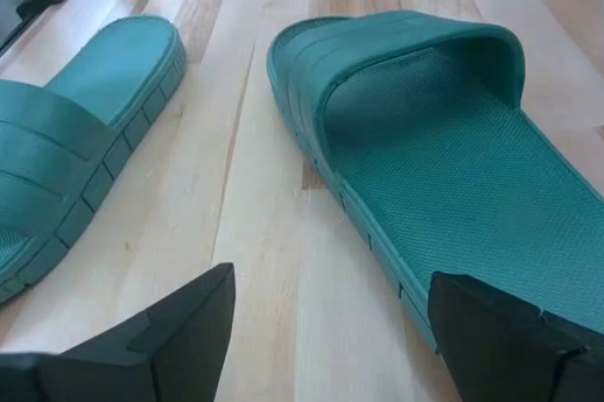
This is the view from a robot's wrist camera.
<question>If you slide a sheet of paper down over the printed photo from its top edge, which of the teal slide at [27, 146] or the ribbed sole at [74, 225] gets hidden first?</question>
<answer>the teal slide</answer>
<question>If you rotated this photo by 180 degrees, would the ribbed sole at [74, 225] be the lower of the two, compared with the teal slide at [27, 146]?</question>
<answer>no</answer>
